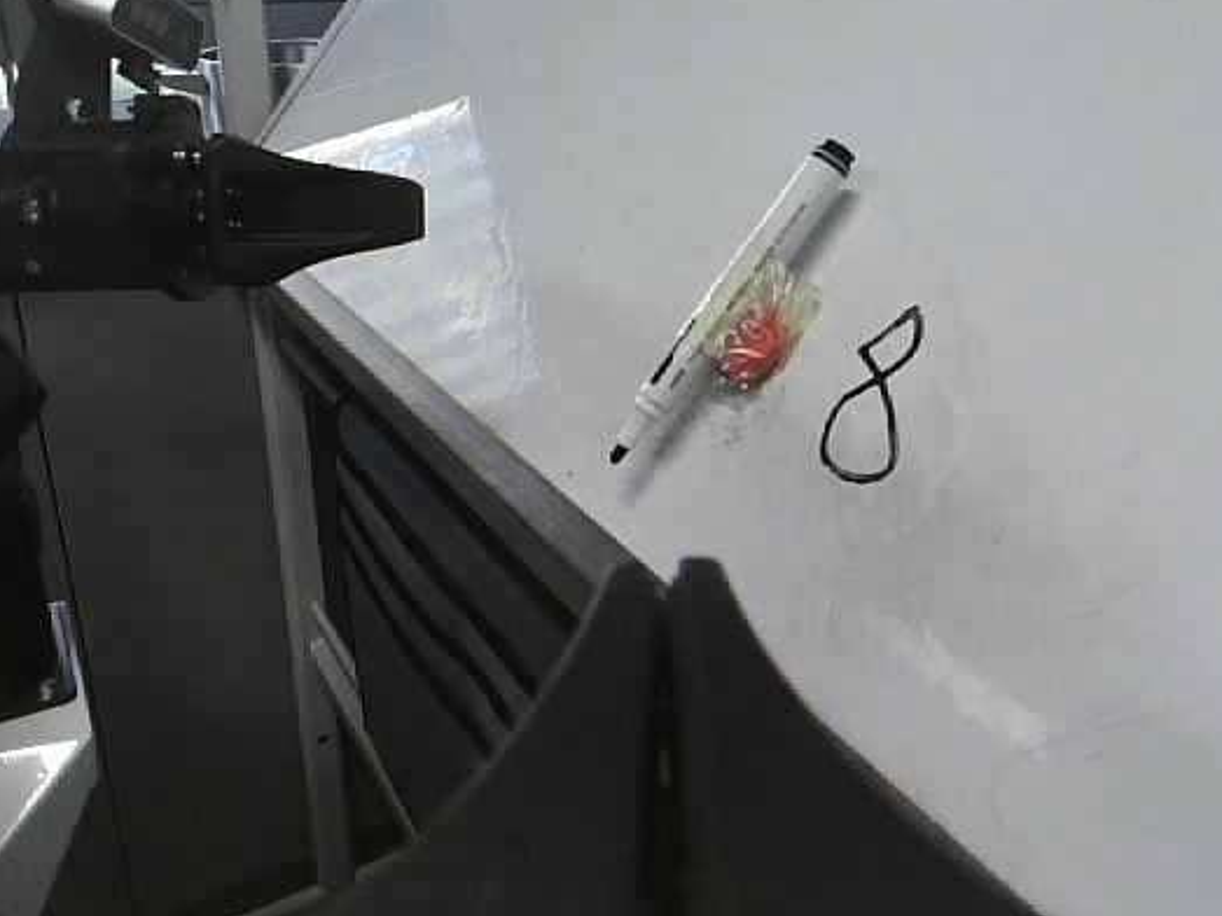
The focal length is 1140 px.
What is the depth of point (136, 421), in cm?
104.0
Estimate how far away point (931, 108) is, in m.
0.408
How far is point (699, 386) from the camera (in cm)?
42.7
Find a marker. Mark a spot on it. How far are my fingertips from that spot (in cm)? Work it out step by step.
Where the fingertips would meet: at (670, 643), depth ≈ 11.7 cm
Marker: at (790, 218), depth ≈ 41.5 cm
Ahead = object depth - fingertip depth = 41.5 - 11.7 = 29.8 cm
Right of the fingertips ≈ 4.6 cm
Down from the fingertips ≈ -7.3 cm
Straight-line distance = sqrt(ahead^2 + right^2 + down^2) = sqrt(29.8^2 + 4.6^2 + (-7.3)^2) = 31.0 cm
